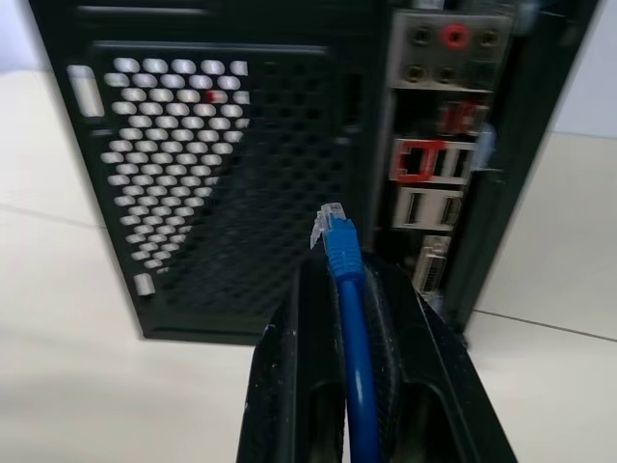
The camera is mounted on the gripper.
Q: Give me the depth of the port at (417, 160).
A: 164mm.
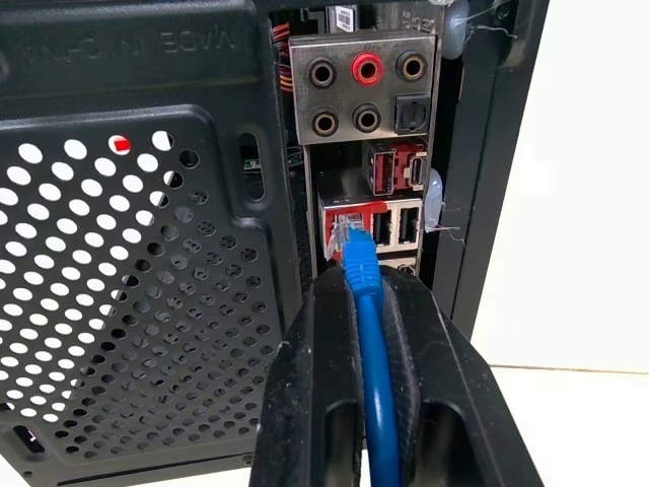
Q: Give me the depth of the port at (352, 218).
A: 124mm.
